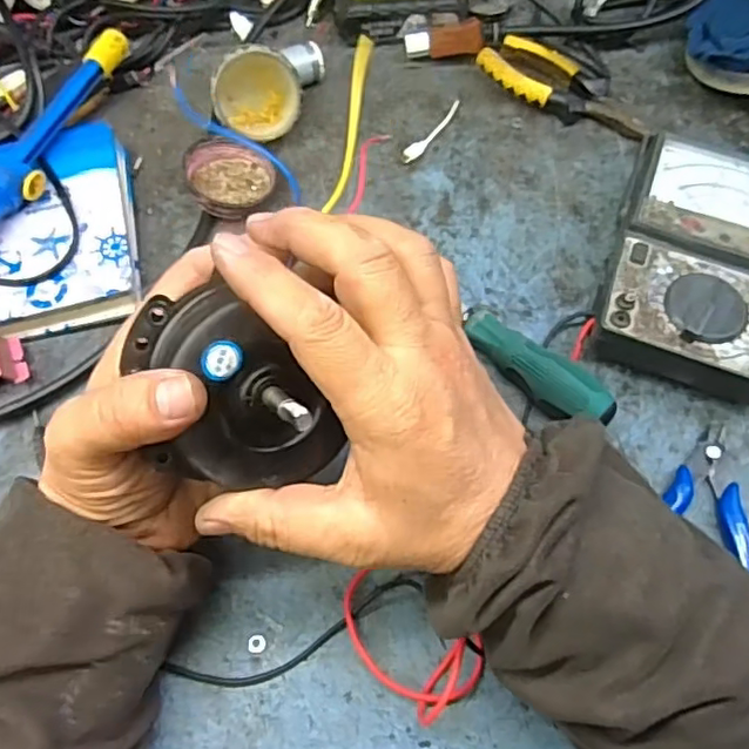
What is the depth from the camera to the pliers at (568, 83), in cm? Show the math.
Edge pixels: (482, 48), (648, 135)
True size across the view ~ 14.4 cm
Apparent size = sqrt((648 - 482)**2 + (135 - 48)**2) = 187 px
Focal length ~ 680 px
Distance from the camera = focal length * true size / apparent size = 680 * 14.4 / 187 = 52.4 cm
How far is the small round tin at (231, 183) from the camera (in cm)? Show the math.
Edge pixels: (185, 178), (278, 178)
True size across the view ~ 6.6 cm
Apparent size = 278 - 185 = 93 px
Distance from the camera = focal length * true size / apparent size = 680 * 6.6 / 93 = 48.3 cm
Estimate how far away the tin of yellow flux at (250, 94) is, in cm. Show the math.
Edge pixels: (258, 45), (258, 142)
True size across the view ~ 7.0 cm
Apparent size = 142 - 45 = 97 px
Distance from the camera = focal length * true size / apparent size = 680 * 7.0 / 97 = 49.1 cm
